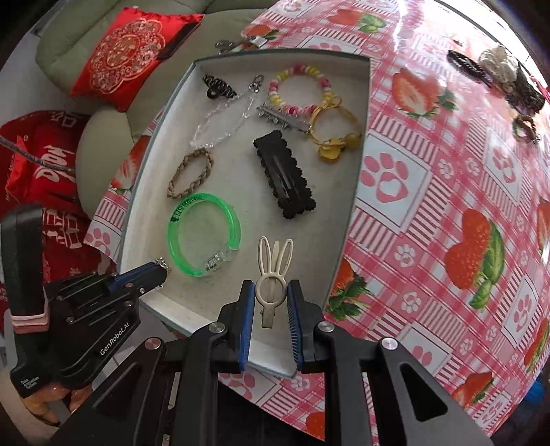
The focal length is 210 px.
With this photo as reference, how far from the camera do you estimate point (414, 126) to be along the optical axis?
0.149 metres

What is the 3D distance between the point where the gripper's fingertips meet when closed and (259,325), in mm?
66

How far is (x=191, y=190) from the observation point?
20.0 cm

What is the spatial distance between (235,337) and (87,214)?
1.963 feet

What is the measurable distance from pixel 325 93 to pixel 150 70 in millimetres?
594

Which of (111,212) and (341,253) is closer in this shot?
(341,253)

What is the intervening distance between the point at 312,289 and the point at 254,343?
0.073 meters

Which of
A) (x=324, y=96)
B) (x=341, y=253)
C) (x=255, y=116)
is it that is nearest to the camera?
(x=341, y=253)

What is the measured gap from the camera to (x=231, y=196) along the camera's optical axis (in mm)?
190

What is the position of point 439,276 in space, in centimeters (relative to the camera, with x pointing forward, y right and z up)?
(13.7, 14.7, -3.7)

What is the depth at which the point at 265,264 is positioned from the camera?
149 mm

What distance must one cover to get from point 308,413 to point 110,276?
23.8 cm

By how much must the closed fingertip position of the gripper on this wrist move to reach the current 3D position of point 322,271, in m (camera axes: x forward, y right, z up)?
(0.035, 0.041, 0.006)

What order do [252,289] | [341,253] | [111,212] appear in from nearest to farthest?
[252,289] → [341,253] → [111,212]

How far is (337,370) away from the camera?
0.052 meters

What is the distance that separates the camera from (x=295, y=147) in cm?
17.7

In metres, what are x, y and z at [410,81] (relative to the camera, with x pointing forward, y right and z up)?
(0.149, 0.158, 0.171)

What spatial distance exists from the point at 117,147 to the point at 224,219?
0.459m

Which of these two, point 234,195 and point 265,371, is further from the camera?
point 234,195

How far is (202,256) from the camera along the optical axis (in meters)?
0.195

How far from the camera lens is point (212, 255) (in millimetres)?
192

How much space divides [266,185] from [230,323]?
0.423 ft

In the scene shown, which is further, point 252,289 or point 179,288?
point 179,288

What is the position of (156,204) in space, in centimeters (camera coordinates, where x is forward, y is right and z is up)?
(21.8, -13.0, 3.3)

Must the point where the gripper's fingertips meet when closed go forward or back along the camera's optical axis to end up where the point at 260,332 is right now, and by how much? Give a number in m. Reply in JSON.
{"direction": "forward", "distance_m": 0.047}

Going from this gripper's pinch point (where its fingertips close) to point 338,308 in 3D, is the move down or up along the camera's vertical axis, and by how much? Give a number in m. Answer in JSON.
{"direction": "down", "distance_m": 0.025}

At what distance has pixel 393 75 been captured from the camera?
0.510ft
